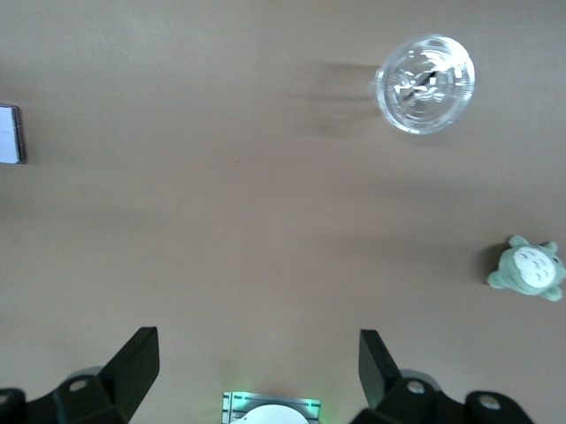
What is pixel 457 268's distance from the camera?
58.0cm

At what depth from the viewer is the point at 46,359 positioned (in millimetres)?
663

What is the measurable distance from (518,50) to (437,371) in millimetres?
561

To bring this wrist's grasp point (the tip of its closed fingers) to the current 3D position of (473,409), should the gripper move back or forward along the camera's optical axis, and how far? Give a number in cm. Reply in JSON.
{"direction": "back", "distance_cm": 7.0}

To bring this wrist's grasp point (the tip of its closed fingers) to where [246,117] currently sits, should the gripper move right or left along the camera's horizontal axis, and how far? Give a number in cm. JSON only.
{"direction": "left", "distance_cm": 4.7}

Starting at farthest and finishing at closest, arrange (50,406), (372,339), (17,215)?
(17,215), (372,339), (50,406)

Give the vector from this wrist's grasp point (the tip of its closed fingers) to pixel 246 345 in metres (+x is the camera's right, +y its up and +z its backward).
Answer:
(-0.062, -0.189, -0.478)

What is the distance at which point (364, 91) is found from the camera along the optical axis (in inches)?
19.32

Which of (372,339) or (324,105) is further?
(324,105)

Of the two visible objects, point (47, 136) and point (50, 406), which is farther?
point (47, 136)

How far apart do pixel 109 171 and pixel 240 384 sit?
0.467 metres

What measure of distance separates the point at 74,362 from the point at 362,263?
0.588m

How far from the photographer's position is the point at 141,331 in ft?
0.467

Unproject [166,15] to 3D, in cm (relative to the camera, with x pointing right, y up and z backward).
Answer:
(-16.2, 27.1, -46.3)

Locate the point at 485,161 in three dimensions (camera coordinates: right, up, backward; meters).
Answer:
(0.307, 0.080, -0.519)

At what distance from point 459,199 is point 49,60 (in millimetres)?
646

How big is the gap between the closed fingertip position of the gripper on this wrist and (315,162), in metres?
0.391

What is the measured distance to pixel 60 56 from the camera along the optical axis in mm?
483

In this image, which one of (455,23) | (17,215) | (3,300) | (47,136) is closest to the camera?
(455,23)

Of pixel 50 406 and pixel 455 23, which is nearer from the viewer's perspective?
pixel 50 406

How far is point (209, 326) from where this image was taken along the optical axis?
629mm

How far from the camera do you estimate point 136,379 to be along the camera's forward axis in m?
0.128

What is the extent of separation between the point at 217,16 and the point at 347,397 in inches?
27.76

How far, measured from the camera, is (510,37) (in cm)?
46.4

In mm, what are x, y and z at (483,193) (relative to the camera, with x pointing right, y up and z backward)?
(312, 31, -536)

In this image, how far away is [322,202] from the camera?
0.546 metres

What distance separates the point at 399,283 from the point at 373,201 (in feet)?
0.523
